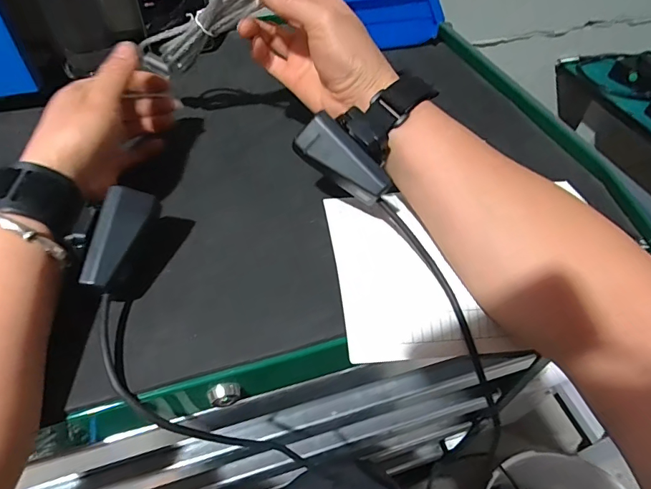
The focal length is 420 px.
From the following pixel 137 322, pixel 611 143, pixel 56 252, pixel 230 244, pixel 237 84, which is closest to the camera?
pixel 56 252

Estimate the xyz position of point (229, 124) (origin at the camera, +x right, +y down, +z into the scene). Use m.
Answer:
(-0.098, -0.122, 0.428)

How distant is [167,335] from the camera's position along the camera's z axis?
26.6 cm

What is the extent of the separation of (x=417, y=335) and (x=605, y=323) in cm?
10.3

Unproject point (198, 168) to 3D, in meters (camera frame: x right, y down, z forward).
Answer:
(-0.116, -0.069, 0.381)

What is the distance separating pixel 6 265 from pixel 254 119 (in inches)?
10.86

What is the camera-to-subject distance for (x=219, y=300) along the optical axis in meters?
0.287

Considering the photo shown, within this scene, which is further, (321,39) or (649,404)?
(321,39)

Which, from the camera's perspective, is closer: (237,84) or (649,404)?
(649,404)

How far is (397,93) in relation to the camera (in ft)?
0.972

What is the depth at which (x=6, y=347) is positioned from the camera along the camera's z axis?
0.660ft

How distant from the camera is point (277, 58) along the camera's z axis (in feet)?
1.155

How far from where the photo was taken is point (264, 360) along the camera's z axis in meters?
0.265

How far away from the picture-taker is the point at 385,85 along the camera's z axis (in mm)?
296

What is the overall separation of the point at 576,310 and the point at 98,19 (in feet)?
1.718

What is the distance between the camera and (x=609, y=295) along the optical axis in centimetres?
23.8

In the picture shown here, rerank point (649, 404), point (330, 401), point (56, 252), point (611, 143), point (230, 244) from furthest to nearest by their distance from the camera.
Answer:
point (611, 143), point (330, 401), point (230, 244), point (56, 252), point (649, 404)

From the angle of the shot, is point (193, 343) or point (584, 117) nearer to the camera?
point (193, 343)

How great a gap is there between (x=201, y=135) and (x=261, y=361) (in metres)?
0.246

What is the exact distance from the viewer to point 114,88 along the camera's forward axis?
0.289 meters

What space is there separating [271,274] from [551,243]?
0.590 feet

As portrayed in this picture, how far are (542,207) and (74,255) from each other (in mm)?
286

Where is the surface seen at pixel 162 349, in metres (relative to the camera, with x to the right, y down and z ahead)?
(-0.102, 0.065, 0.260)
